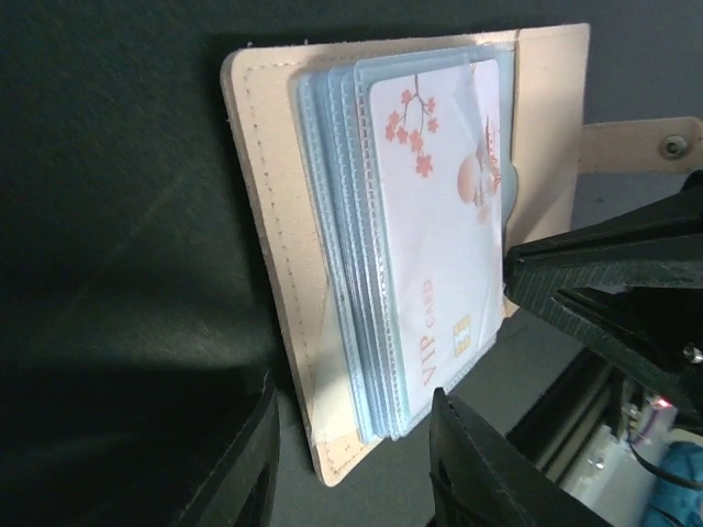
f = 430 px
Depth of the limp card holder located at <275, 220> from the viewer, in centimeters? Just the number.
8.7
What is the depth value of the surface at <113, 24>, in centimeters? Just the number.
6.5
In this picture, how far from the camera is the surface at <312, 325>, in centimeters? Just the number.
10.0
